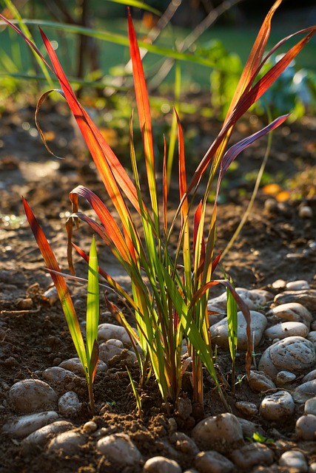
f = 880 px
The longest measurement of the sunlit grass blade at column 58, row 284 is around 18.1 cm.
The sunlit grass blade at column 58, row 284 has a depth from the camera of 90.1 cm.
The overall length of the pebble at column 241, row 330 works out to 6.9 cm.
The real-world width of the pebble at column 241, row 330 is close to 4.5 cm.
A grasp on the sunlit grass blade at column 58, row 284 requires a jaw opening of about 1.0 cm.
